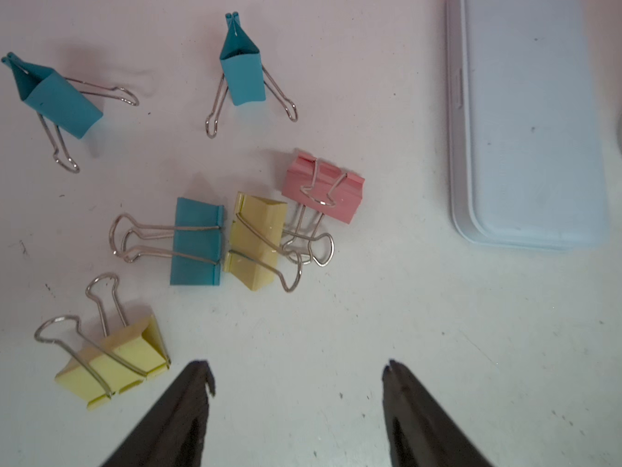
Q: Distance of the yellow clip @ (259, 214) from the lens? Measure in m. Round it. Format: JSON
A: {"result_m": 0.19}
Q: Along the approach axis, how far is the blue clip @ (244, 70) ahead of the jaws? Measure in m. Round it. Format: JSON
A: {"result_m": 0.16}
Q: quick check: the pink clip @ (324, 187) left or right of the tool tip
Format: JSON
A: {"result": "right"}
